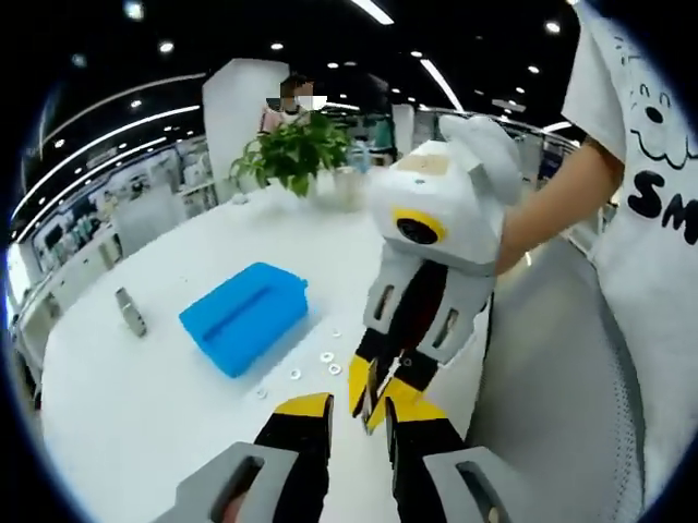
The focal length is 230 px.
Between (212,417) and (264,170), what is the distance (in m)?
0.65

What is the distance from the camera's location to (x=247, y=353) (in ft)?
0.80

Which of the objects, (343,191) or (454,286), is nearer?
(454,286)

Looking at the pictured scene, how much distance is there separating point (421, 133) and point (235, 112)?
455.8 cm

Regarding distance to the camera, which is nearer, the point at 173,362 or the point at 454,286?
the point at 454,286

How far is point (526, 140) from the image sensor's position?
3.67 m

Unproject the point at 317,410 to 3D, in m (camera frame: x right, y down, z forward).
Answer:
(-0.019, 0.054, 0.086)

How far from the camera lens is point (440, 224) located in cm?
9.6

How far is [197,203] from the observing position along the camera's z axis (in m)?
2.95

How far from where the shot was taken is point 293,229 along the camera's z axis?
59.8cm

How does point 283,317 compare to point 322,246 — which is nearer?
point 283,317

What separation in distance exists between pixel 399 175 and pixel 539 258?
0.30 m

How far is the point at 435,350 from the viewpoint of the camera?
0.13 metres

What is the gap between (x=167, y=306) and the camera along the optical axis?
1.112 ft

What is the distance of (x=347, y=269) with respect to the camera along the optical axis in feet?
1.40

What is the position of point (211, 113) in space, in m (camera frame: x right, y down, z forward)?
(-2.371, -2.667, 2.282)

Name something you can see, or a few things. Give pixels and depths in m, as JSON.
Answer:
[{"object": "tweezers", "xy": [370, 391], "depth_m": 0.145}, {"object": "potted plant", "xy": [295, 153], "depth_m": 0.535}]

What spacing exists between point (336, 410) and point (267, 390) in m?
0.08
